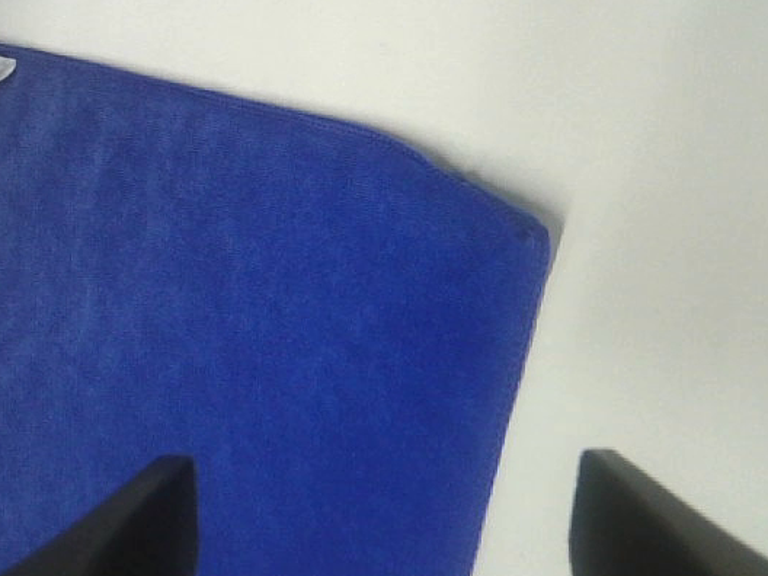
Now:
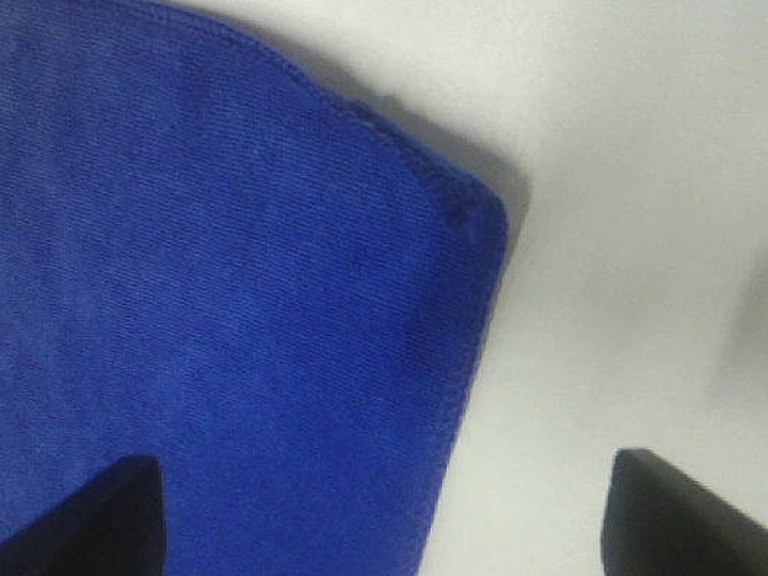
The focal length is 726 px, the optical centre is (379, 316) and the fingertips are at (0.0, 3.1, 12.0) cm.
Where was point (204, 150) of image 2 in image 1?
[345, 209]
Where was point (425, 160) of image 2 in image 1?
[501, 203]
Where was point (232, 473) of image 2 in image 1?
[348, 441]
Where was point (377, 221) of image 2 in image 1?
[462, 249]
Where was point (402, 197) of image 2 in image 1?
[480, 232]
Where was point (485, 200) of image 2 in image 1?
[538, 227]
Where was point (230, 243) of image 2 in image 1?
[359, 270]
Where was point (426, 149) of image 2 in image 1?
[500, 198]
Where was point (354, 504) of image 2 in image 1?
[437, 461]
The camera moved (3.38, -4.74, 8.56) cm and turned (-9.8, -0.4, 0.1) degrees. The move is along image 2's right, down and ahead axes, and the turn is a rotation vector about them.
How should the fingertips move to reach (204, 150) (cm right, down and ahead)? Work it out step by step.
In image 1: (345, 209)
Lens distortion: small
With the camera's turn undone = (345, 209) rotated by (9.8, 0.4, -0.1) degrees = (348, 78)
Parallax in x = 348 − 204 = 144 px
Pixels from centre = 348 − 379 = -31 px
Depth = (focal length × move right − pixels from centre × move ahead) / parallax = (726 × 3.38 − (-31) × 8.56) / 144 = (2453.88 − (-265.36)) / 144 = 2719.24 / 144 = 18.9 cm
Right of the camera = (x − centre x) × depth / focal length = (204 − 379) × 18.9 / 726 = -4.6 cm
Down from the camera = (y − centre y) × depth / focal length = (150 − 316) × 18.9 / 726 = -4.3 cm
From the fingertips = (right, down, depth) − fingertips = (-4.6, -4.3, 18.9) − (0.0, 3.1, 12.0) = (-4.6, -7.4, 6.9) cm
Would the fingertips close on that exact spot? no
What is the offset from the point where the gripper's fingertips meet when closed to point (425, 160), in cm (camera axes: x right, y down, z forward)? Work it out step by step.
In image 1: (501, 203)
Lens distortion: small
With the camera's turn undone = (501, 203) rotated by (9.8, 0.4, -0.1) degrees = (511, 71)
Parallax in y = 71 − 160 = -89 px
Pixels from centre = 71 − 316 = -245 px
Depth = (focal length × move down − pixels from centre × move ahead) / parallax = (726 × (-4.74) − (-245) × 8.56) / (-89) = (-3441.24 − (-2097.2)) / (-89) = -1344.04 / (-89) = 15.1 cm
Right of the camera = (x − centre x) × depth / focal length = (425 − 379) × 15.1 / 726 = 1.0 cm
Down from the camera = (y − centre y) × depth / focal length = (160 − 316) × 15.1 / 726 = -3.2 cm
From the fingertips = (right, down, depth) − fingertips = (1.0, -3.2, 15.1) − (0.0, 3.1, 12.0) = (1.0, -6.3, 3.1) cm
Would the fingertips close on that exact spot? no
